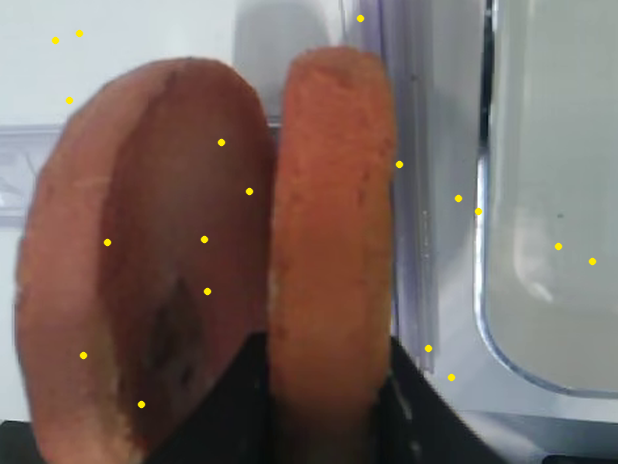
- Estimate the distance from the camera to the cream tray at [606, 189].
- 16.9 centimetres
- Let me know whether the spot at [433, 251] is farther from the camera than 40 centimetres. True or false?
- False
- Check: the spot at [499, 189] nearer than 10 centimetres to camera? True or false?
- False
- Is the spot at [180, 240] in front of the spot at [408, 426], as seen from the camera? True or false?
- False
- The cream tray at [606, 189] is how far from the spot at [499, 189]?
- 2.7 centimetres
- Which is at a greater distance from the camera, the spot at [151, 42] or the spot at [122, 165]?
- The spot at [151, 42]
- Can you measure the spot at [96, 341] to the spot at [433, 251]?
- 11.5 centimetres
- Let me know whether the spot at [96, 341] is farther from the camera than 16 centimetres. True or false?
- False
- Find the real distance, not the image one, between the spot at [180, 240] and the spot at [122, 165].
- 2.1 centimetres
